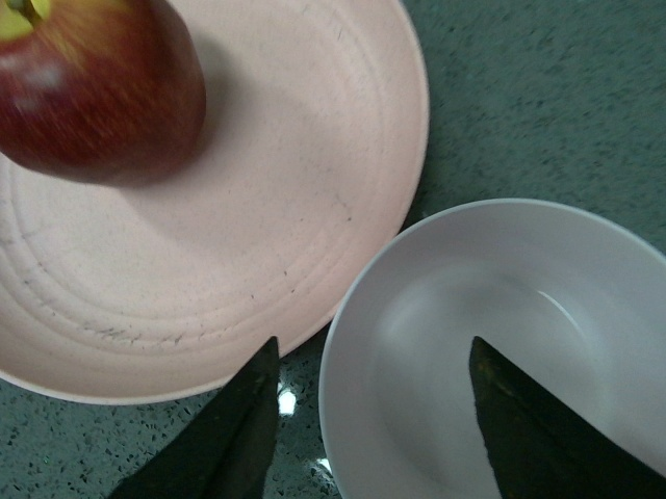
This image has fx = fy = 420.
Of the apple seen at 94,94 and the bowl seen at 468,301, the lower depth value goes to the apple.
Comparing the spot at 16,269 and the spot at 548,339, the more distant object is the spot at 16,269.
The straight-line distance between the plate seen at 260,208 and the spot at 16,269 is 4.4 in.
Looking through the camera, the spot at 252,52 is about 7.8 in away.
Between the spot at 358,86 and the spot at 560,323, the more distant from the lens is the spot at 358,86.
Along the camera's viewing axis, the plate seen at 260,208 is 7.1 in out.
Comparing how far the spot at 80,166 and the spot at 581,185 are from the camera, the nearer is the spot at 80,166.
